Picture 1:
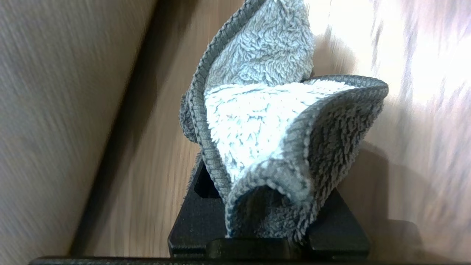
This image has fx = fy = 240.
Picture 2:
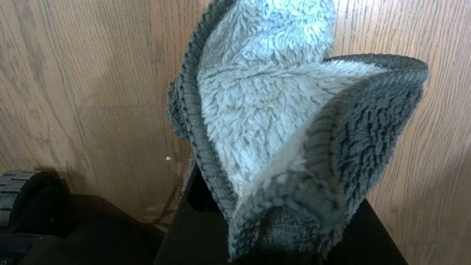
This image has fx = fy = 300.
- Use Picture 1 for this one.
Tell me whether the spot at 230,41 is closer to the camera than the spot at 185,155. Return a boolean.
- True
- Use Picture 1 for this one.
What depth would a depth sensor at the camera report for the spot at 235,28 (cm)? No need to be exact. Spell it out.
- Twelve centimetres.
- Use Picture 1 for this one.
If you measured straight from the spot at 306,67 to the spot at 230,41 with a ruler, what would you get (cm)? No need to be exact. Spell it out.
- Four centimetres.
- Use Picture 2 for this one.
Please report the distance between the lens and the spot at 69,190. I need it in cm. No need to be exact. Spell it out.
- Fifty-six centimetres.
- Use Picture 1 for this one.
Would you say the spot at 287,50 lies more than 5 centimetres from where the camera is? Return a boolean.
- True
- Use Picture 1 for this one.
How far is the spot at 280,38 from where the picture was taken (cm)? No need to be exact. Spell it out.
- Eleven centimetres.
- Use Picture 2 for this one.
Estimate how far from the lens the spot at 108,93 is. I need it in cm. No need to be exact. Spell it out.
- Forty-eight centimetres.
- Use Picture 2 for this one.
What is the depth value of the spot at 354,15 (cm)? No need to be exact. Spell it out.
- Forty-two centimetres.
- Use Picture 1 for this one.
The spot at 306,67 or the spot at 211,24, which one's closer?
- The spot at 306,67.
